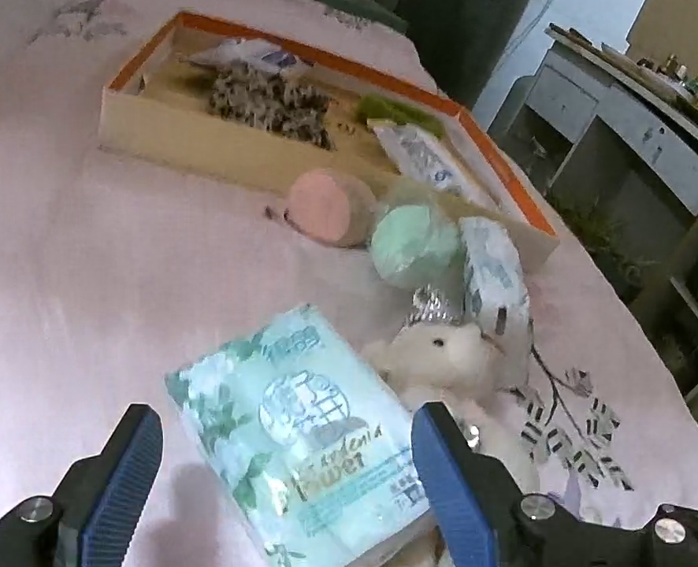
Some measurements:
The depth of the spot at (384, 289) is 239 millimetres.
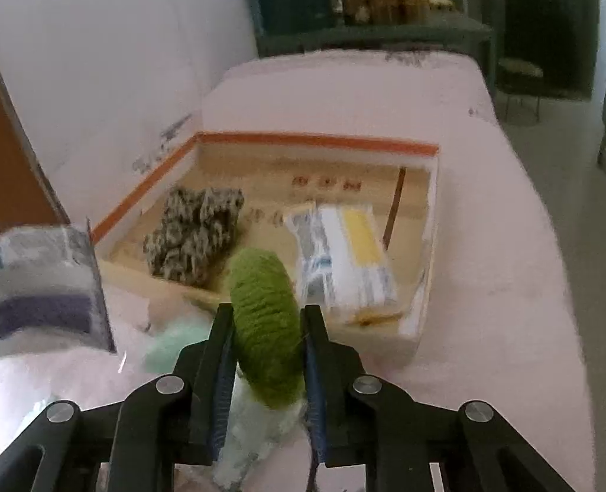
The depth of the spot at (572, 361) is 194 millimetres.
